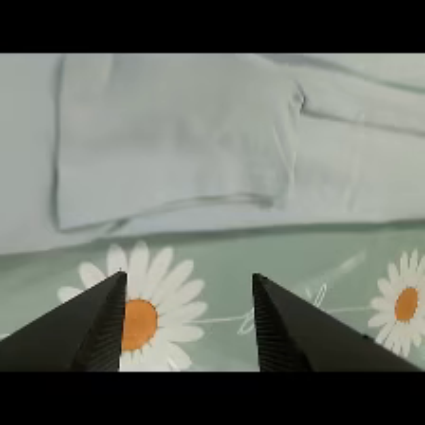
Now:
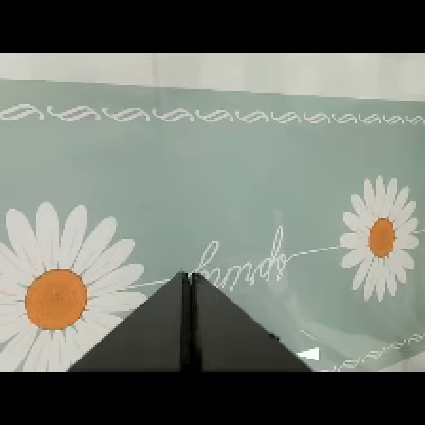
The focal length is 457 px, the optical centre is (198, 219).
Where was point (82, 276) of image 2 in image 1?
[157, 307]
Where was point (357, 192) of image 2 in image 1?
[393, 262]
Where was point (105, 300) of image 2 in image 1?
[171, 330]
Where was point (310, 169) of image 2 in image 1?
[359, 237]
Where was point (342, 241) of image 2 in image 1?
[372, 304]
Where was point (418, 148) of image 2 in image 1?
out of view
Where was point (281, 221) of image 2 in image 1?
[326, 279]
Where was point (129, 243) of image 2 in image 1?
[200, 284]
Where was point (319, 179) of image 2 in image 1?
[365, 246]
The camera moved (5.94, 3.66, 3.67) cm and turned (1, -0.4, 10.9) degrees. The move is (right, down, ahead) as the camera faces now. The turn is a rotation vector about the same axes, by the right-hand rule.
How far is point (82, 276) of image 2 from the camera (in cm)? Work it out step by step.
Match in image 1: (157, 307)
Lens distortion: small
Without the rotation = (157, 307) rotated by (-1, 0.4, -10.9) degrees = (178, 321)
Shift in x = 178 - 82 = 96 px
Pixels from centre = 178 - 198 = -20 px
Depth = (focal length × move right - pixels from centre × move ahead) / shift = (457 × 5.94 - (-20) × 3.67) / 96 = (2714.58 - (-73.4)) / 96 = 2787.98 / 96 = 29.0 cm
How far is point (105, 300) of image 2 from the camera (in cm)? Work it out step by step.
Match in image 1: (171, 330)
Lens distortion: small
Without the rotation = (171, 330) rotated by (-1, 0.4, -10.9) degrees = (196, 341)
Shift in x = 196 - 105 = 91 px
Pixels from centre = 196 - 198 = -2 px
Depth = (focal length × move right - pixels from centre × move ahead) / shift = (457 × 5.94 - (-2) × 3.67) / 91 = (2714.58 - (-7.34)) / 91 = 2721.92 / 91 = 29.9 cm
